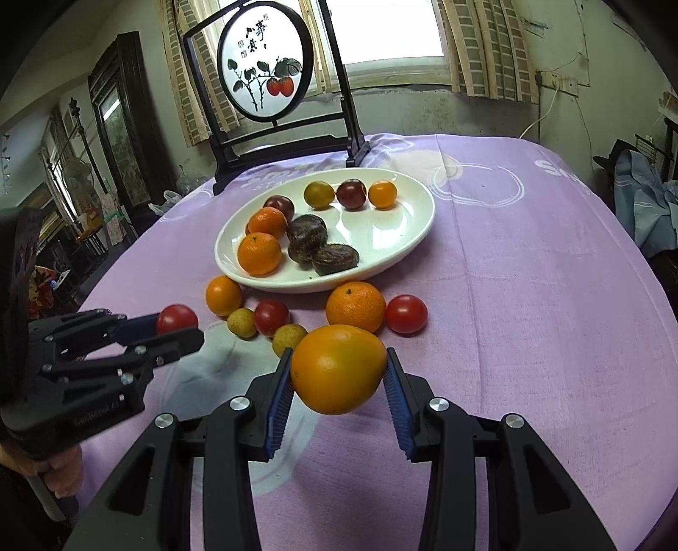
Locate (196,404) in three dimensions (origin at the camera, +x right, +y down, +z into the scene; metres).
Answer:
(-0.117, 0.094, 0.175)

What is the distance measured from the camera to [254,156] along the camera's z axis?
54.8 cm

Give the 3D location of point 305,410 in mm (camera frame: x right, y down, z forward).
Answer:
(-23, 81, 160)

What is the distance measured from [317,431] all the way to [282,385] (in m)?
0.078

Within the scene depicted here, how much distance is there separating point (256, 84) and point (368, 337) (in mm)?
589

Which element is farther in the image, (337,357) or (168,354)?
(168,354)

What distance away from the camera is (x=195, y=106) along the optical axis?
83.9cm

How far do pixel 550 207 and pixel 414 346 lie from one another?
277 mm

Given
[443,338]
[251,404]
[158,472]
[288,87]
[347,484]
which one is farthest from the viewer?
[288,87]

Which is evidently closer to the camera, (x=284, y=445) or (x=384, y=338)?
(x=284, y=445)

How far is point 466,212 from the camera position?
276 mm

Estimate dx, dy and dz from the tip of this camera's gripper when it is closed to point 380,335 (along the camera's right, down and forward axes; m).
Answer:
(0.029, -0.002, 0.064)

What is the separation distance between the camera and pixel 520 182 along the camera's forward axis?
0.992ft

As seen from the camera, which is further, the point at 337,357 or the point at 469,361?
the point at 469,361

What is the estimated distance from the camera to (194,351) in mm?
148

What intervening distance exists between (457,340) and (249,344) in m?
0.166

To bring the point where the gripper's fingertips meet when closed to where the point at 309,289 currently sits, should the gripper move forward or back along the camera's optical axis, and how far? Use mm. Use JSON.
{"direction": "forward", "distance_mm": 80}

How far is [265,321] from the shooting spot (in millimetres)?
197

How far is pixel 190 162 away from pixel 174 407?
1650mm

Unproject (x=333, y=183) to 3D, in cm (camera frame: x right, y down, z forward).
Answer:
(-1.0, -15.7, 37.0)

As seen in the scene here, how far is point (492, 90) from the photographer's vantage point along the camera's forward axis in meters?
0.565

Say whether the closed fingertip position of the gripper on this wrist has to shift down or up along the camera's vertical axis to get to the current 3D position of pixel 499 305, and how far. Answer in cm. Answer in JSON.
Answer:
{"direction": "up", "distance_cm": 2.3}

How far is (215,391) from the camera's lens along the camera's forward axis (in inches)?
7.17

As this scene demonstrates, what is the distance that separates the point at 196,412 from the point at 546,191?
1.616ft

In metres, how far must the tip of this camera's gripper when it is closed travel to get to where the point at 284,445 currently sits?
0.075

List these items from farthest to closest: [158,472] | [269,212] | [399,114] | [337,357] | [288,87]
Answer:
[399,114]
[288,87]
[269,212]
[337,357]
[158,472]

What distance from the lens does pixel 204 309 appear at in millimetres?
257
